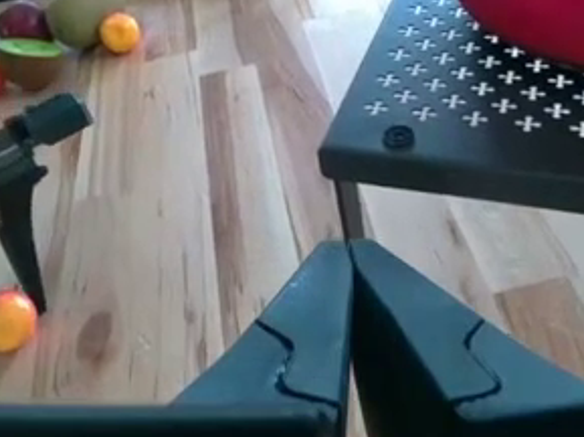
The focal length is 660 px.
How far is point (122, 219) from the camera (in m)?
0.395
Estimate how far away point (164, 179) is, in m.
0.418
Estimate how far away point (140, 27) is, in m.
0.578
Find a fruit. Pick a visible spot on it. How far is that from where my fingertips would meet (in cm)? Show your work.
Where the fingertips would meet: at (357, 260), depth ≈ 10.9 cm
Fruit: at (31, 59), depth ≈ 50.0 cm
Ahead = object depth - fingertip depth = 50.0 - 10.9 = 39.1 cm
Right of the fingertips ≈ -21.2 cm
Down from the fingertips ≈ -8.7 cm
Total distance = sqrt(ahead^2 + right^2 + down^2) = sqrt(39.1^2 + (-21.2)^2 + (-8.7)^2) = 45.3 cm
